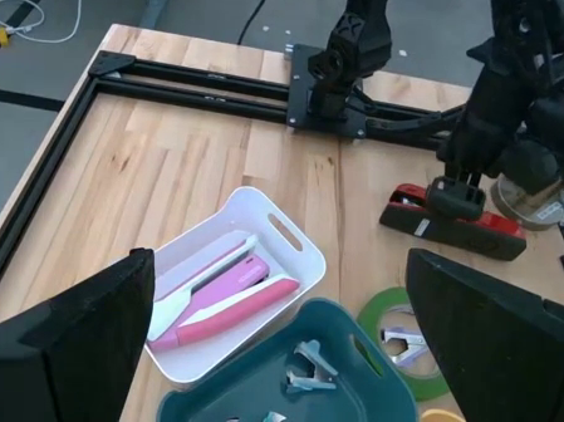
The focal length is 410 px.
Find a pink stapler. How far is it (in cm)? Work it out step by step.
Position in the image: (240, 292)
Edge pixels: (206, 284), (231, 327)
Apparent size = √((231 - 206)² + (327 - 284)²) = 50 px
True size ≈ 5.2 cm
Depth = focal length · true size / apparent size = 410 · 5.2 / 50 = 42.6 cm
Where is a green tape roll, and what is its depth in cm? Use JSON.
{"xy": [430, 386], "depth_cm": 42.5}
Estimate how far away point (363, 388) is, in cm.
40.6
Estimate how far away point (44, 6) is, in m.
2.22
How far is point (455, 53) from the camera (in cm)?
243.7
